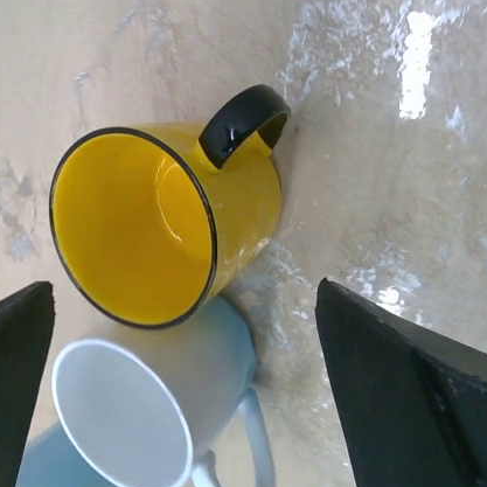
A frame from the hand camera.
> Which direction, as seen by the camera, would carry the white mug at (139, 412) toward the light blue mug at (41, 470) rather than away from it: left or right?
left
> Shifting my gaze from the light blue mug at (41, 470) to the white mug at (139, 412) in this shot, do my eyes move right or left?
right
> If the picture loses rows of pixels from its bottom, does the yellow mug at (158, 225) outlast the white mug at (139, 412)?
yes
> Which of the white mug at (139, 412) or the yellow mug at (158, 225) sits with a smaller gap to the image's lower border?
the white mug
> If the centre marker had to be moved to sit on the yellow mug at (158, 225), should the marker go right or left?
left
